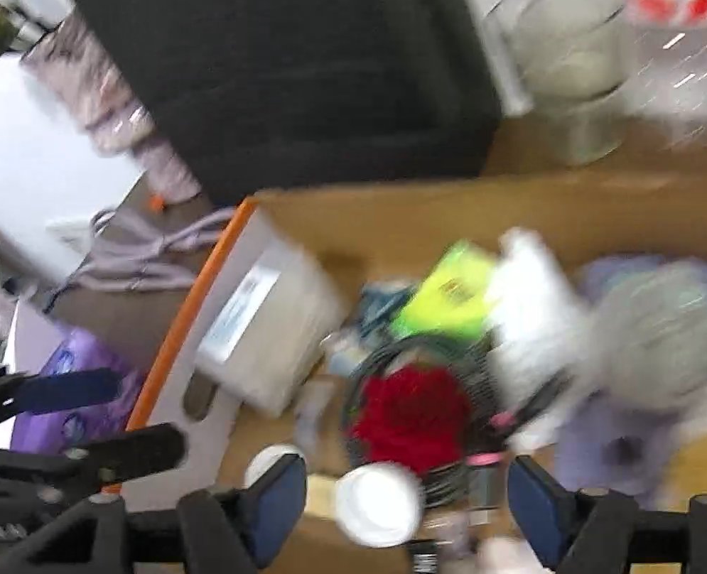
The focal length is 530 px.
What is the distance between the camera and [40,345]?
0.351 metres

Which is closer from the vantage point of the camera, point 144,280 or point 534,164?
point 534,164

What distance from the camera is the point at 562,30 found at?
30.5 cm

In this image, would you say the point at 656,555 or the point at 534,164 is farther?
the point at 534,164

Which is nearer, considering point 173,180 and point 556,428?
point 556,428

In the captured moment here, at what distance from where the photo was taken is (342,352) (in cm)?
29.8

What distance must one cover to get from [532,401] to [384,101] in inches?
7.75

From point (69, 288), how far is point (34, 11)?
1.067ft

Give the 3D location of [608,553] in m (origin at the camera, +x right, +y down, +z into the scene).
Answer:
(0.037, 0.039, 0.064)

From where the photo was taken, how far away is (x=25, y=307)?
0.342 metres

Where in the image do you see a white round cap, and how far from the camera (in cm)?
[379,504], 23.3 cm

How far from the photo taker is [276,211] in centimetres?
34.9

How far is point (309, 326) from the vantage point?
31.0 cm

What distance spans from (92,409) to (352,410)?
0.211 metres

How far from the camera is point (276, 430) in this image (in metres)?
0.315

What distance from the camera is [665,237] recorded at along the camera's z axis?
235 mm

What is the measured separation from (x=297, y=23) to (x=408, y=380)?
21.5 centimetres

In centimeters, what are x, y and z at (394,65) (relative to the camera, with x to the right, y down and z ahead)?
(2.1, -12.8, 28.4)
